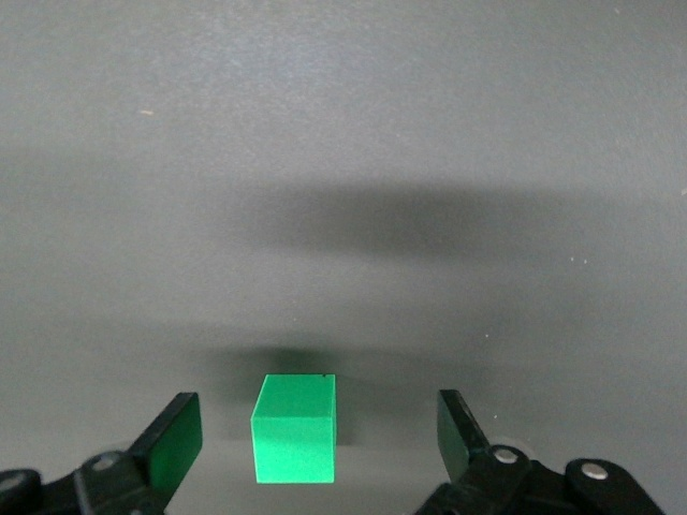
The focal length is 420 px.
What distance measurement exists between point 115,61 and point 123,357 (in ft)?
0.44

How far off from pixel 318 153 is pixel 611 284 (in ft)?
0.47

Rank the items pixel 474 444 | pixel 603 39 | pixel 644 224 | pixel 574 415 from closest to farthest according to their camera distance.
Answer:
1. pixel 474 444
2. pixel 603 39
3. pixel 644 224
4. pixel 574 415

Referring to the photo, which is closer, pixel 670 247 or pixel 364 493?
pixel 670 247

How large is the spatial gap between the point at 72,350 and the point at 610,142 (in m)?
0.26

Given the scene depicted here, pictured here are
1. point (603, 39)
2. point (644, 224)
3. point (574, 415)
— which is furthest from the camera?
point (574, 415)

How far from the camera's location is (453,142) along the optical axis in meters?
0.17

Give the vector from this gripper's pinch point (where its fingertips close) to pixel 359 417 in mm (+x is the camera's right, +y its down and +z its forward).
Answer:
(16, 16, 45)

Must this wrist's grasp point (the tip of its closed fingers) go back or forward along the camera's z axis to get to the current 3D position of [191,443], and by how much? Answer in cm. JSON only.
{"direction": "back", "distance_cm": 2.2}

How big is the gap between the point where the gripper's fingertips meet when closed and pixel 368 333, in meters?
0.05

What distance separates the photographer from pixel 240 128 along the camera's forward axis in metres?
0.17

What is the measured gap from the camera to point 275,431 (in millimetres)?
171

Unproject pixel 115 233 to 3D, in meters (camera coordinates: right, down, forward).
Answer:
(-0.103, -0.013, 0.184)

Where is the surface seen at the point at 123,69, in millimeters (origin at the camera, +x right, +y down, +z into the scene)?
(-89, -77, 164)

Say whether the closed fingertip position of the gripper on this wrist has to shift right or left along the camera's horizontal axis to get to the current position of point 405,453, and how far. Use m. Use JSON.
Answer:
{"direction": "right", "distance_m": 0.041}

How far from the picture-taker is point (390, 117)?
0.17 metres

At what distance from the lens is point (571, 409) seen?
8.11 inches

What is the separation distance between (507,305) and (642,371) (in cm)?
7.7

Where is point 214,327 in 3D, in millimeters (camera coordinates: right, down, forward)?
(-63, 31, 196)

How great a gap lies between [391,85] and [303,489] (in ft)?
0.67

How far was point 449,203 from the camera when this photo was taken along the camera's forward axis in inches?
7.02

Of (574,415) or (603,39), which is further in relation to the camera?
(574,415)

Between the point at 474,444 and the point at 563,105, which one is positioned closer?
the point at 474,444

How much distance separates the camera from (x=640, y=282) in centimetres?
18.7

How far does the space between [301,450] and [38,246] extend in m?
0.15

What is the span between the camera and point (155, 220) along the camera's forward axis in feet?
0.60

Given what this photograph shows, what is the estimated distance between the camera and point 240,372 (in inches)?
7.99
